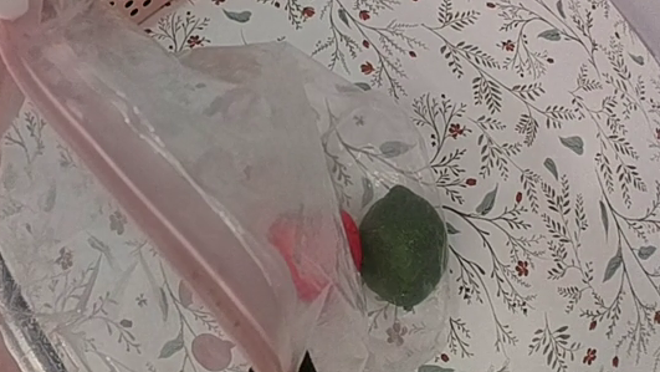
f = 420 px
To get the food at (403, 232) onto the bag at (173, 296), is the required image direction down or up?
Down
Does the food measure narrower than 2 inches?
No
Imagine someone sliding the bag at (173, 296) over to the food. Right or left, in the image?
Right
